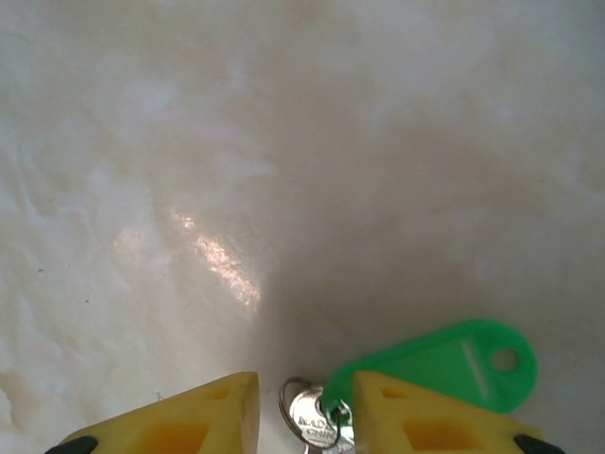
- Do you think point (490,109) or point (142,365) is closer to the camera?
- point (490,109)
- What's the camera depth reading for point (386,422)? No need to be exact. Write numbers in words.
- seven centimetres
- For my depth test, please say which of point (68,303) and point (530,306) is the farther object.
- point (68,303)
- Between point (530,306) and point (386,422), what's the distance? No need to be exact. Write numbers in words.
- four centimetres
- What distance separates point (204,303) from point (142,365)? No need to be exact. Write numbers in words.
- three centimetres
